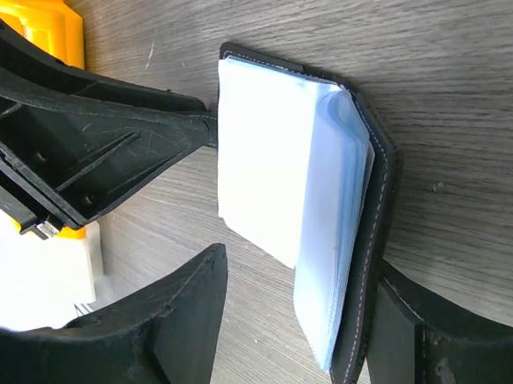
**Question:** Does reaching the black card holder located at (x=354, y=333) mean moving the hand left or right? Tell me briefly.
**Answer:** Should be right.

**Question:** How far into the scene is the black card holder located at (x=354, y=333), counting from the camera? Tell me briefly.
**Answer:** 123 mm, roughly.

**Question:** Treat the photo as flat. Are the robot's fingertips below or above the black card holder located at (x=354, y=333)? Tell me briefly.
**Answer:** In the photo, the robot's fingertips are above the black card holder located at (x=354, y=333).

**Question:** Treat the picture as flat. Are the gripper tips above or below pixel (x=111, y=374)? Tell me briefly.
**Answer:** The gripper tips appear above pixel (x=111, y=374) in the picture.

